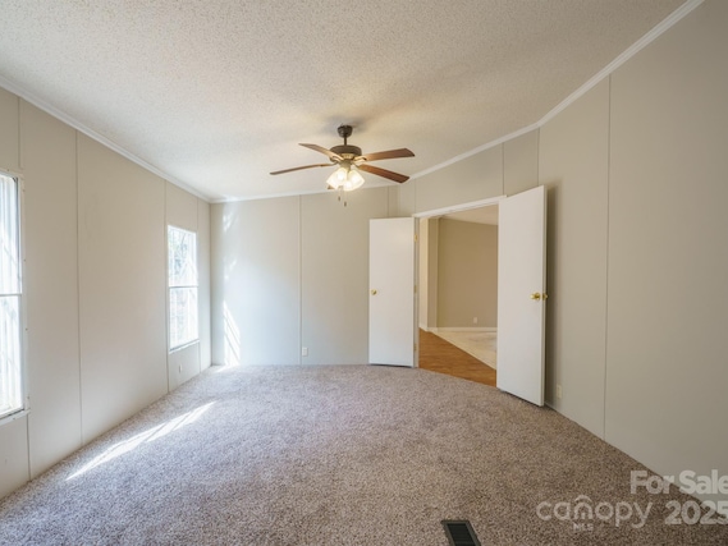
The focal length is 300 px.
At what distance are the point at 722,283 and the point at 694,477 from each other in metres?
1.14

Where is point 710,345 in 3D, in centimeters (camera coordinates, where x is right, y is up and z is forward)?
(188, -40, 173)

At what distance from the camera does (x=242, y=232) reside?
4.74 metres

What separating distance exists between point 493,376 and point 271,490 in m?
3.27

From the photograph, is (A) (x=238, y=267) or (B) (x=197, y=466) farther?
(A) (x=238, y=267)

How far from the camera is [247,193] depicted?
4.59m

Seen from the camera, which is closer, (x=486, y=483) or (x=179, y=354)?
(x=486, y=483)

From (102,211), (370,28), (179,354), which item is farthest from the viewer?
(179,354)

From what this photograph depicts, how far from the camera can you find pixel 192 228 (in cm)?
425

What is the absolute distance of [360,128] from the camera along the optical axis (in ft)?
9.19

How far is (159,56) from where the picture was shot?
1782 millimetres

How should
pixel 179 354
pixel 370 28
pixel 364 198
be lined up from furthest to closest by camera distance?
pixel 364 198
pixel 179 354
pixel 370 28

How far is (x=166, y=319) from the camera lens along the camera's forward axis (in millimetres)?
3640

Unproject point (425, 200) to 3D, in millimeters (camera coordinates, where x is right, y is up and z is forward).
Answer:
(847, 1027, 4304)

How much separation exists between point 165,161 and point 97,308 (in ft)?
5.67

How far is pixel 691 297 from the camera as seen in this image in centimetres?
181

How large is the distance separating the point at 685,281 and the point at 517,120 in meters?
1.89

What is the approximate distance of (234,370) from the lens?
4.45 meters

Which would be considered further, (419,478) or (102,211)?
(102,211)

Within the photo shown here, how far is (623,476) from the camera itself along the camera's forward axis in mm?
2037

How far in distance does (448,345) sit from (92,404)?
17.8ft

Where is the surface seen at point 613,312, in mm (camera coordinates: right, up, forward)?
(1838, -295, 2316)

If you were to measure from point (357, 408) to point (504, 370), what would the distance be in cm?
168
